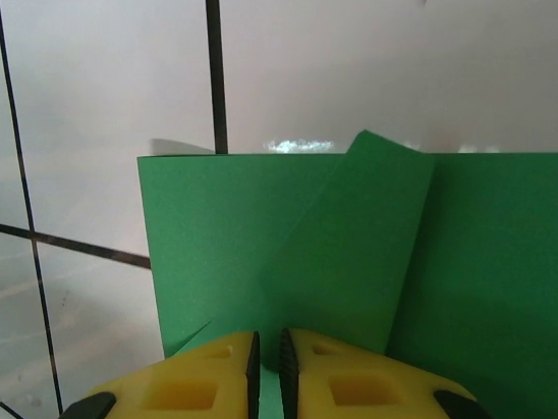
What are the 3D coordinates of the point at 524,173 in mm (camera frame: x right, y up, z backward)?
(38, 6, -64)

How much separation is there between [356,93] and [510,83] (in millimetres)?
25

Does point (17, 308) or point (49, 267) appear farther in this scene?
point (17, 308)

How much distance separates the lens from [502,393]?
73 mm

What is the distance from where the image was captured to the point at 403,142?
72 millimetres

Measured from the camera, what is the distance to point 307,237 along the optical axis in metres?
0.085

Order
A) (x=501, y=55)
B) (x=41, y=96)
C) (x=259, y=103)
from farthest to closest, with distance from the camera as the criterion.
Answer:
(x=41, y=96) > (x=259, y=103) > (x=501, y=55)

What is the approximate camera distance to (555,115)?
0.195ft

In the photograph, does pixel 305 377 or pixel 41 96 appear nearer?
pixel 305 377

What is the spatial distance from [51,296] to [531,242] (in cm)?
16.0

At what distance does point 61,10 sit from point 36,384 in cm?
15.9

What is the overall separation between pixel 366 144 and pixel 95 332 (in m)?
0.120

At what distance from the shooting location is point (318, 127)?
3.14 inches

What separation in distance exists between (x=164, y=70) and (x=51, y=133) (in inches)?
2.33

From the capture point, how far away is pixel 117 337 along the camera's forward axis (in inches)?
5.28

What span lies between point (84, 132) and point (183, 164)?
0.047 m

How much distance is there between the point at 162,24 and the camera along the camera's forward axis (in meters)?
0.096

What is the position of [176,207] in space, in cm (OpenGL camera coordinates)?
(-2.6, 0.1, -10.1)

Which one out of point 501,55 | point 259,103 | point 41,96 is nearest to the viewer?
point 501,55

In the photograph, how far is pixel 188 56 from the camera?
9.4 cm

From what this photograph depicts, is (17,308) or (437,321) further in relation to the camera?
(17,308)

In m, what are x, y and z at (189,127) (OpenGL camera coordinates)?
(-0.022, 0.020, -0.098)

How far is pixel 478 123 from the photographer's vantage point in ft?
0.213
